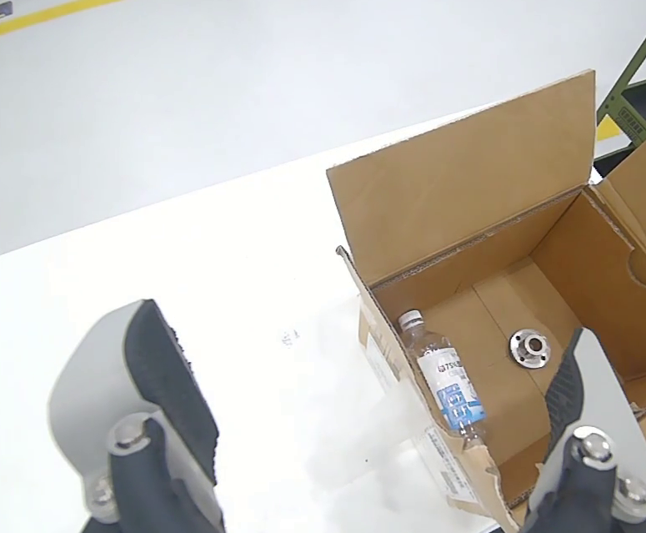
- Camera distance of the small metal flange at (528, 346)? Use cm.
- Approximately 49.3 centimetres
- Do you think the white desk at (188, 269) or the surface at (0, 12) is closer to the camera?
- The white desk at (188, 269)
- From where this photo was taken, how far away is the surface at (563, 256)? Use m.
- Approximately 0.507 metres
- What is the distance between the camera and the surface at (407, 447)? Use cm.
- Approximately 46.7 centimetres
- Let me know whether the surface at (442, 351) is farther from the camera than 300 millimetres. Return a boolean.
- True
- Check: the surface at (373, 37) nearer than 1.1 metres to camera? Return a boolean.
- False
